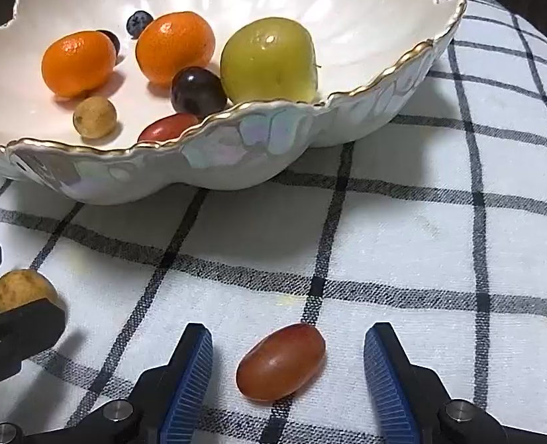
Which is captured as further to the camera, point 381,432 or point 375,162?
point 375,162

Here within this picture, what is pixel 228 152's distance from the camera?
0.114 m

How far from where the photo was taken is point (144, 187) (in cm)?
13.1

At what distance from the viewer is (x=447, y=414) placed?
72 mm

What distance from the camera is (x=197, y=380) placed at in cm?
10.3

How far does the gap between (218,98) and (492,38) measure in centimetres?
22.3

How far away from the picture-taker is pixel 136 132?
199mm

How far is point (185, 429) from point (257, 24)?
0.163m

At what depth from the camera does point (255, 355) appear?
4.54 inches

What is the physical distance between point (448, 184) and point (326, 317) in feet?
0.278

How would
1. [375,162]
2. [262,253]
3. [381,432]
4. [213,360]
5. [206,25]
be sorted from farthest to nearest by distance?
[206,25] → [375,162] → [262,253] → [213,360] → [381,432]

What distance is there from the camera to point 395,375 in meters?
0.089

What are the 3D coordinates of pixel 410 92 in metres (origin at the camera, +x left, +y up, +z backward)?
(-0.050, 0.047, -0.138)

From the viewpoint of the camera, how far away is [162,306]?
0.143 m

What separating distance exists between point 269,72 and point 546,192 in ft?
0.454

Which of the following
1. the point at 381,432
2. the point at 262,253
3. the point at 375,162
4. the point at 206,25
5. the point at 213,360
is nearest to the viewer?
the point at 381,432

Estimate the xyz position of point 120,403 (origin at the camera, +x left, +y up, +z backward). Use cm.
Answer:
(3.4, -3.9, -7.8)

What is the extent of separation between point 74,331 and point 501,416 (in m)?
0.151

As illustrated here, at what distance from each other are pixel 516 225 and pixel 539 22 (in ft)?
2.090

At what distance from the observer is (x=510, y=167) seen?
17.3cm

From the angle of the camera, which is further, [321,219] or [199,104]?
[199,104]

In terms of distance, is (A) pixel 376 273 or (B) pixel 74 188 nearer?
(B) pixel 74 188

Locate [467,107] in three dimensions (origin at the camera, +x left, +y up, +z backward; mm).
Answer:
(-109, 65, -206)
